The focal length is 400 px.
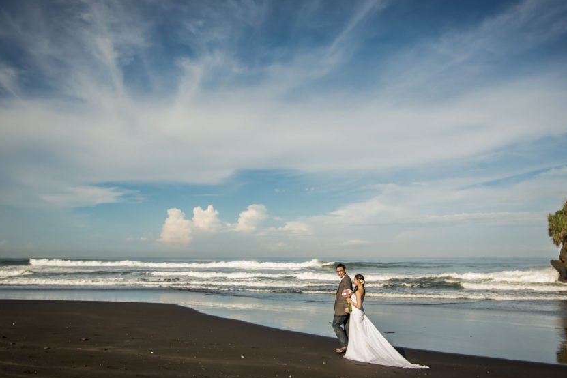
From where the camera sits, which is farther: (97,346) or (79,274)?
(79,274)

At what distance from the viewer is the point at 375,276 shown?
38825 millimetres

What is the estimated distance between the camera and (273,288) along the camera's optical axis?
2595cm

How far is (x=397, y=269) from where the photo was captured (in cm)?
5255

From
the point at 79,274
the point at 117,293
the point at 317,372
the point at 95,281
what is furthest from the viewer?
the point at 79,274

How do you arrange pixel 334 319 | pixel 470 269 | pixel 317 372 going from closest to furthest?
pixel 317 372, pixel 334 319, pixel 470 269

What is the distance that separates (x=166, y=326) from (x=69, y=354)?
3801 mm

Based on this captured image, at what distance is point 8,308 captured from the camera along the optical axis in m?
14.8

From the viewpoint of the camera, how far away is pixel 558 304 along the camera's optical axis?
18.1m

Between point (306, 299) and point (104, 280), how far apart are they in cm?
1669

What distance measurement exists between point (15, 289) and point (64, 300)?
24.6ft

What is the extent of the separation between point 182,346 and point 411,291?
1864 centimetres

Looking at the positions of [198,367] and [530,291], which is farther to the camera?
[530,291]

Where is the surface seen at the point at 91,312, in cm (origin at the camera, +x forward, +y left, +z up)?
(1443, 670, -433)

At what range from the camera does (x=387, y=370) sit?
7.58 m

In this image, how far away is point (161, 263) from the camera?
71747 millimetres

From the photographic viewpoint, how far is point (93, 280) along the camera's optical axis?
29269 millimetres

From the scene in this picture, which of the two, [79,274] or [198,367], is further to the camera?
[79,274]

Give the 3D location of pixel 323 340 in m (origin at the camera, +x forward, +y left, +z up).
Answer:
(10.42, -1.06, -3.93)

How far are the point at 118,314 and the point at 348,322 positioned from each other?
8307 millimetres

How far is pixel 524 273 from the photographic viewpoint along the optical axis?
38270 mm

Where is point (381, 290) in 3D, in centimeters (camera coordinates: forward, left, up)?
(2484, -609, -632)

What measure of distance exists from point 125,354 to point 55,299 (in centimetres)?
1180
